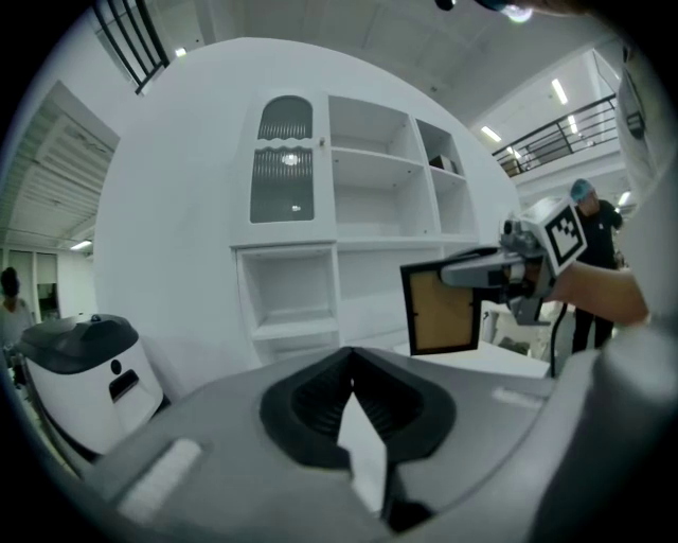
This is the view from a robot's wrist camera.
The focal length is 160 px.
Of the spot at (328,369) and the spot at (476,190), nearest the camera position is the spot at (328,369).
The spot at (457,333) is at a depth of 8 in.
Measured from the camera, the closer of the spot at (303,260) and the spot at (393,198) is the spot at (303,260).
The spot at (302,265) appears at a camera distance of 28 in.
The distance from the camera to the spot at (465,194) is 28 in.
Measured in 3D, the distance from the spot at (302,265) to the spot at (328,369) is 26 in.
